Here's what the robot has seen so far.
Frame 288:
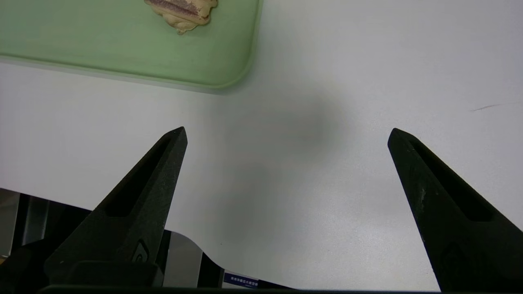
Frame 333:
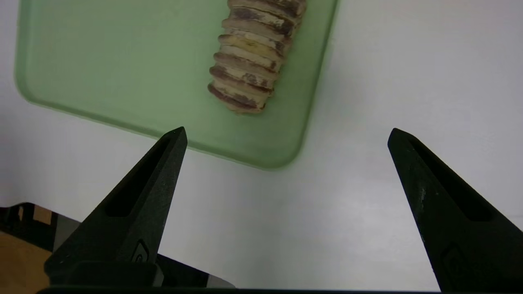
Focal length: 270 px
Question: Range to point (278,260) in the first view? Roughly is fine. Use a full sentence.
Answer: From the lens, point (278,260) in the first view is about 25 cm away.

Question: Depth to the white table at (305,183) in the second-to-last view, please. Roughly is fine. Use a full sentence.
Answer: From where the picture was taken, the white table at (305,183) in the second-to-last view is about 24 cm away.

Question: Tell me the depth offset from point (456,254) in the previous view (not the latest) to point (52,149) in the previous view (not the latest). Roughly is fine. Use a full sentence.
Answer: Subtracting the depth of point (456,254) in the previous view (not the latest) from that of point (52,149) in the previous view (not the latest) gives 21 cm.

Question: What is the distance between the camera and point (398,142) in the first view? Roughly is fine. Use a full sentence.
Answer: Point (398,142) in the first view is at a depth of 11 cm.

